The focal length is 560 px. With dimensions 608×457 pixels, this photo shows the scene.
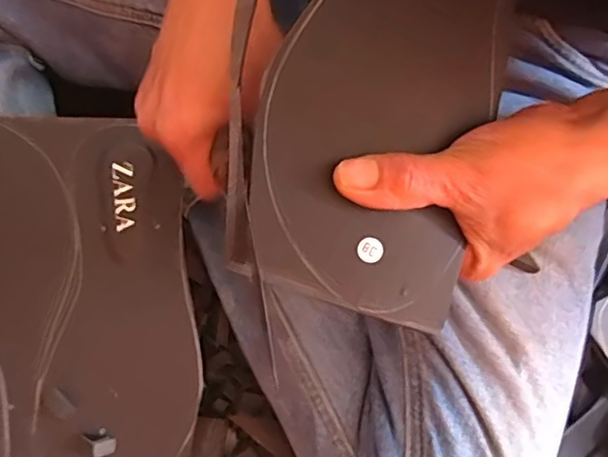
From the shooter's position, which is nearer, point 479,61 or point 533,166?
point 533,166

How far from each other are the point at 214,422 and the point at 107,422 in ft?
0.259

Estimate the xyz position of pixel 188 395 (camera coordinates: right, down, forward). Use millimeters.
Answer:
(-76, 108, 362)

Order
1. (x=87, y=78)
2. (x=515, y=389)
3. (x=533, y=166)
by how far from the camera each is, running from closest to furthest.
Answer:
(x=533, y=166)
(x=515, y=389)
(x=87, y=78)

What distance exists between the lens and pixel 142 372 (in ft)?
1.183

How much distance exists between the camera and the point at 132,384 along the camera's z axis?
1.176 feet

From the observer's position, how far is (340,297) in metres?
0.236

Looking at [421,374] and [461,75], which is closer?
[461,75]

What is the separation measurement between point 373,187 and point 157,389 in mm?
216

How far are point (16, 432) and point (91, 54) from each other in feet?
0.874

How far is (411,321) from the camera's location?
0.236 m

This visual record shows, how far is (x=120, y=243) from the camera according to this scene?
0.361 metres

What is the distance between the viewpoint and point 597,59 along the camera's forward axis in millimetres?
383

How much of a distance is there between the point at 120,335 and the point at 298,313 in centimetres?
11.7

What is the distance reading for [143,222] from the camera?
0.364 meters

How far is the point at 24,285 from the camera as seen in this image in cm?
35.3

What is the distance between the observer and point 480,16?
10.03 inches

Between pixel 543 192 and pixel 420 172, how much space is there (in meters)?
0.050

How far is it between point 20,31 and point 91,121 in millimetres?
87

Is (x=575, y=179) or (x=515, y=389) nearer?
(x=575, y=179)

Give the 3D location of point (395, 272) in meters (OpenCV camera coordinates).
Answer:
(0.037, 0.018, 0.240)

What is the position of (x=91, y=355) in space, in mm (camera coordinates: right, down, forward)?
(-139, 82, 355)

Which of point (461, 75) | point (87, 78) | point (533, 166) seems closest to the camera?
point (533, 166)
